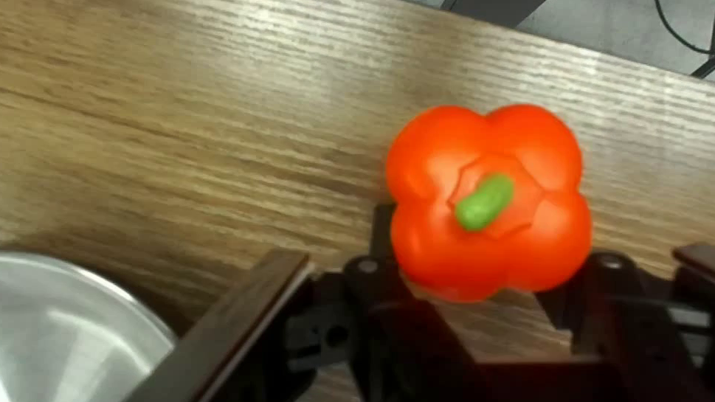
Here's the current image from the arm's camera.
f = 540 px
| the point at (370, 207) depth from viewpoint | 17.5 centimeters |
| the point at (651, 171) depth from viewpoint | 17.3 centimeters |
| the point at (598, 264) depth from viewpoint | 12.4 centimeters |
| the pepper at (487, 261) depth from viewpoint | 11.6 centimeters |
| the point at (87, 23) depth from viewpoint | 17.1 centimeters |
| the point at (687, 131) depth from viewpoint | 17.2 centimeters |
